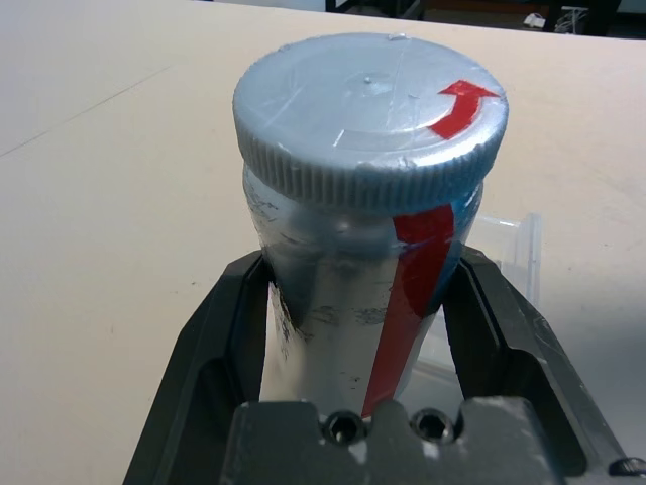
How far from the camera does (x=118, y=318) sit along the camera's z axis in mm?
243

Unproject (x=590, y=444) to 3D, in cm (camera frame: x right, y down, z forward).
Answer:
(4.0, 3.0, 6.0)

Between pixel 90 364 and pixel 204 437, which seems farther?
pixel 90 364

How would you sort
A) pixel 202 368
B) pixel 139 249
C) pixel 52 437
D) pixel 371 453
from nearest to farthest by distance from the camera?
pixel 371 453, pixel 202 368, pixel 52 437, pixel 139 249

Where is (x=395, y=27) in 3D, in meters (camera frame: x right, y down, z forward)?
(0.107, -0.344, 0.623)

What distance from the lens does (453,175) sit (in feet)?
0.223

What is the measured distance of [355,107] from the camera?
0.238 feet

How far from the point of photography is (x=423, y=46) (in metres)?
0.088

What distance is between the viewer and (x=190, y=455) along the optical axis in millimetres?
67

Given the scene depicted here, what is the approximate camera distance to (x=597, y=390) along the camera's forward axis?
209 mm

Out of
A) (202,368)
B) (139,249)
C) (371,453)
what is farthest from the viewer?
(139,249)

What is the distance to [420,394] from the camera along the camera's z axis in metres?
0.201

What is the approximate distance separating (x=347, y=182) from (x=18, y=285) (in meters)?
0.290

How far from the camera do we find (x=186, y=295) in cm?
25.6

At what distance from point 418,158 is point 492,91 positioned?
0.088 ft

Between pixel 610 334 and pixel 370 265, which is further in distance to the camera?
pixel 610 334

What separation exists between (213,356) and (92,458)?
0.530 feet

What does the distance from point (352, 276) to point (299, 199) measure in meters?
0.021

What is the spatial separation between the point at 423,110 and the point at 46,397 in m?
0.239

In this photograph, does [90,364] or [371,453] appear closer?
[371,453]

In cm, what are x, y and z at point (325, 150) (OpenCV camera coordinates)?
(0.0, -1.6, 6.5)

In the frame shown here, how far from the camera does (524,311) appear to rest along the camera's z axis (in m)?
0.084
